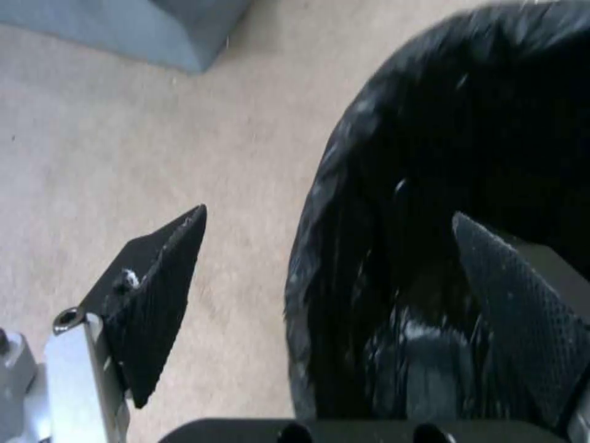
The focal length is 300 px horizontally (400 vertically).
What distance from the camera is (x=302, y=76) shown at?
1.788 feet

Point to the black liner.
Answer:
(430,185)

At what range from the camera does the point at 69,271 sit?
0.464 meters

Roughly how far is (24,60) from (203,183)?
2.115 feet

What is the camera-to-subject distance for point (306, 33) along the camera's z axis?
592mm

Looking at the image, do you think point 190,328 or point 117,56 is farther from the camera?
point 117,56

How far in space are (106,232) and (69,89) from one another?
0.360 m

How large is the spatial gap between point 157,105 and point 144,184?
0.146 metres

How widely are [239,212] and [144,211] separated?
165mm

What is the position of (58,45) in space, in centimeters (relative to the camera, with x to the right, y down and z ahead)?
(-59.2, -33.7, 74.9)

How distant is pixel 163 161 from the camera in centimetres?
52.5

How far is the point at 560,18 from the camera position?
0.504 ft

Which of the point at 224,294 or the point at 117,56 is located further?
the point at 117,56

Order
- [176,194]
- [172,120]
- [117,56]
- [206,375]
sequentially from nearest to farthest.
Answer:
[206,375] → [176,194] → [172,120] → [117,56]

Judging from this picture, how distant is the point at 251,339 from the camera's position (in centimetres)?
37.1

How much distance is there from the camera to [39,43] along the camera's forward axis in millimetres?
770

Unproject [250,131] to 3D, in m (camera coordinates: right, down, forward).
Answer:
(-0.075, -0.119, 0.515)

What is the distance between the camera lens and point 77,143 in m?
0.588
